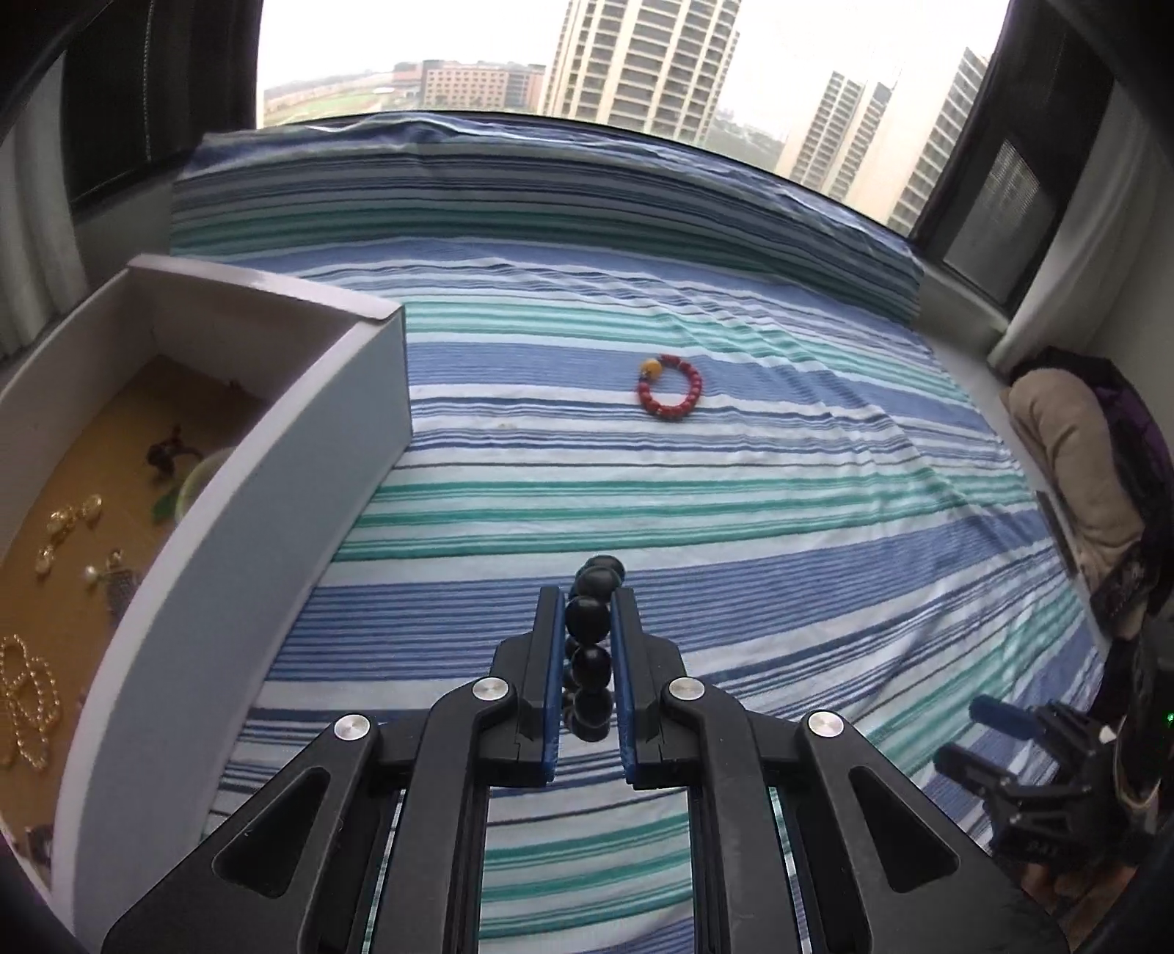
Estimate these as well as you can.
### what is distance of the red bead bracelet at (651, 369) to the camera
About 35.2 centimetres.

